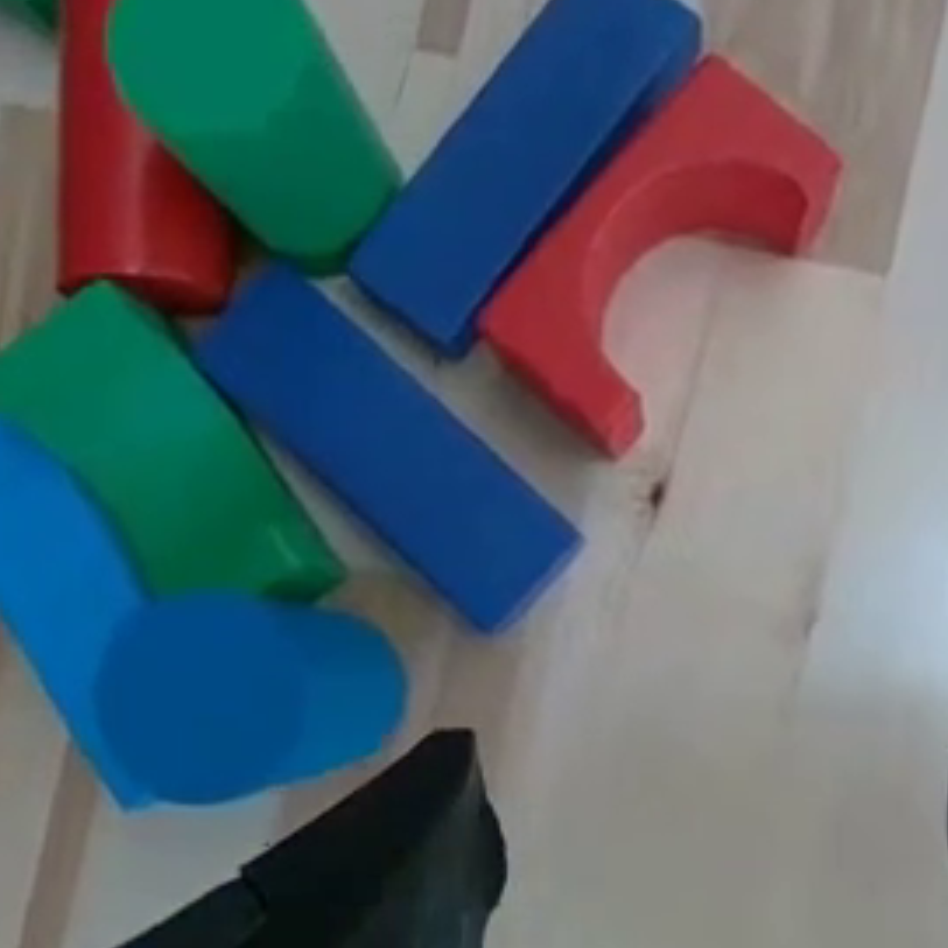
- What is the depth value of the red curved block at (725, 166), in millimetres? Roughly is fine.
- 187 millimetres
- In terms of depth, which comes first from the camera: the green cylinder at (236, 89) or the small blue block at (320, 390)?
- the green cylinder
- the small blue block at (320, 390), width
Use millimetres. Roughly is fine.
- 24 millimetres
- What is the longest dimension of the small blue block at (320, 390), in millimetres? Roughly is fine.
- 75 millimetres
